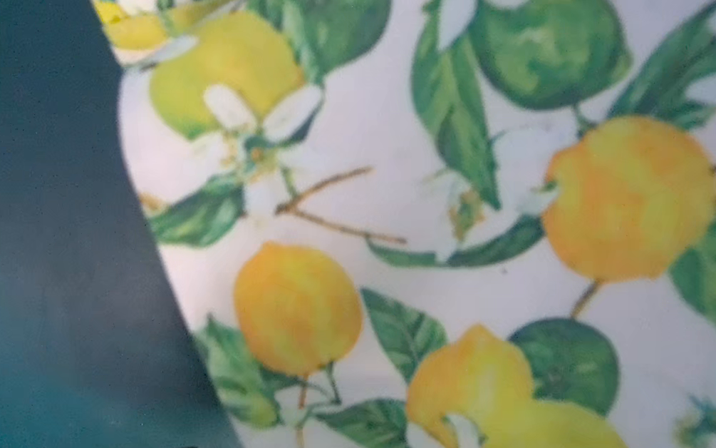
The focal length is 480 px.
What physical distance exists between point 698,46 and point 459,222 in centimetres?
4.1

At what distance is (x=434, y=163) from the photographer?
0.304 feet

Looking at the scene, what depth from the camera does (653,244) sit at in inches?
3.46

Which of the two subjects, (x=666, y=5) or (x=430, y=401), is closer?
(x=666, y=5)

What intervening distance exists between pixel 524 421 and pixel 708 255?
41 millimetres

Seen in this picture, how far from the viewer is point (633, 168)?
0.09 m

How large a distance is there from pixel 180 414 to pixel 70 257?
6.3cm

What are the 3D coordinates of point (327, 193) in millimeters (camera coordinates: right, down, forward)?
(-7, -5, 98)

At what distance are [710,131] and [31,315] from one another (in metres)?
0.20

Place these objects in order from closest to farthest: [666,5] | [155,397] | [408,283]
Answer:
[666,5] < [408,283] < [155,397]

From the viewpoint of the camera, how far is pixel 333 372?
0.11m

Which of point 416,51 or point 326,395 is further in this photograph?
point 326,395

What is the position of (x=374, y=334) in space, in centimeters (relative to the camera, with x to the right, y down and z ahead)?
(0.3, 2.3, 10.4)

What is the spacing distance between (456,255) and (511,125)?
0.02 metres

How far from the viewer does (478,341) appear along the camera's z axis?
0.10 metres

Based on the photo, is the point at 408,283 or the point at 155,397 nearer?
the point at 408,283

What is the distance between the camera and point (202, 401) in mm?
148

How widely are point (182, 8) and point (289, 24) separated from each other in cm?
2.8

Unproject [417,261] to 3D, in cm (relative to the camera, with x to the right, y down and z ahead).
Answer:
(1.1, 0.7, 9.9)

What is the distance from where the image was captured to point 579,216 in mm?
90

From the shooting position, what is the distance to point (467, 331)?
3.93 inches

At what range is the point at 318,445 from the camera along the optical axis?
0.11 meters

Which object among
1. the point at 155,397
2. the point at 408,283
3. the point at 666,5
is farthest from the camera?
the point at 155,397
